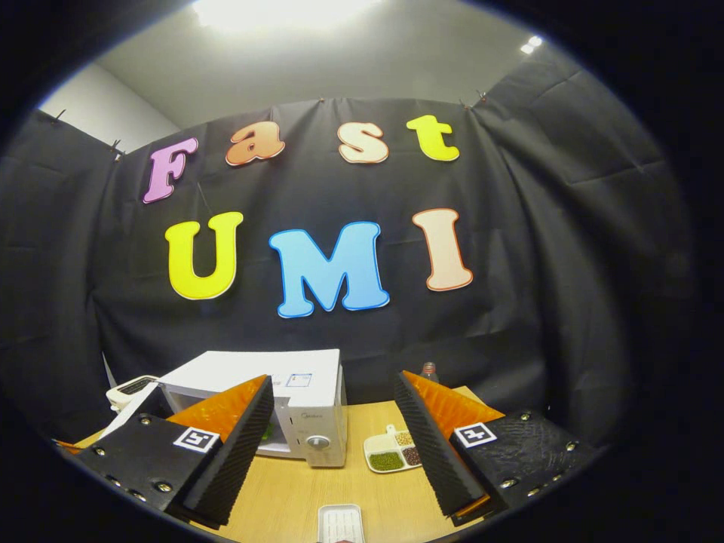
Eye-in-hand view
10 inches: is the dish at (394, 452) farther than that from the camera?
yes
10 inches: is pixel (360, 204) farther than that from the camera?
yes
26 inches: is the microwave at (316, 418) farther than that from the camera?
no
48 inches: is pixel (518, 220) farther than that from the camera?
no
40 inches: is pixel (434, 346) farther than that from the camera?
no
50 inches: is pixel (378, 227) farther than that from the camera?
no
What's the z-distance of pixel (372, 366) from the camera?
26.7 inches
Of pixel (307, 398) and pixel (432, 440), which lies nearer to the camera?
pixel (432, 440)
